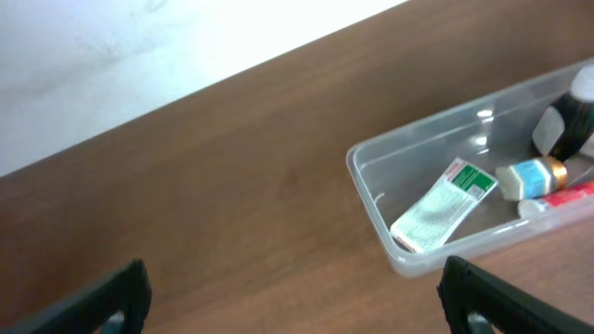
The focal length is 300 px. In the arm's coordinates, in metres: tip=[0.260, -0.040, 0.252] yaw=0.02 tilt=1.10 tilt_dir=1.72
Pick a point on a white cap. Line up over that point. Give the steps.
White cap: pixel (578, 88)
Where the gripper would land: below the picture
Gap right in the picture ~ 0.250 m
Gap up in the picture ~ 0.213 m
Picture right, in the arm's axes = (cos(yaw), sin(yaw)) = (cos(0.02), sin(0.02)) = (1.000, 0.020)
Picture up, in the arm's axes = (-sin(yaw), cos(yaw)) = (-0.020, 1.000)
Move = gap right * picture right + gap up * picture up = 0.250 * (1.000, 0.020) + 0.213 * (-0.020, 1.000) = (0.246, 0.218) m
Target = tip + move = (0.260, -0.040) + (0.246, 0.218) = (0.506, 0.178) m
Distance to move = sqrt(0.246**2 + 0.218**2) = 0.329 m
Lined up before the move (within 0.02 m)? 0.329 >= 0.02, so no
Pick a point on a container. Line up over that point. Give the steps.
Container: pixel (479, 131)
Where the gripper would land: below the picture
Gap right in the picture ~ 0.168 m
Gap up in the picture ~ 0.213 m
Picture right, in the arm's axes = (cos(yaw), sin(yaw)) = (cos(0.02), sin(0.02)) = (1.000, 0.020)
Picture up, in the arm's axes = (-sin(yaw), cos(yaw)) = (-0.020, 1.000)
Move = gap right * picture right + gap up * picture up = 0.168 * (1.000, 0.020) + 0.213 * (-0.020, 1.000) = (0.164, 0.216) m
Target = tip + move = (0.260, -0.040) + (0.164, 0.216) = (0.424, 0.176) m
Distance to move = sqrt(0.164**2 + 0.216**2) = 0.271 m
Lined up before the move (within 0.02 m)? 0.271 >= 0.02, so no
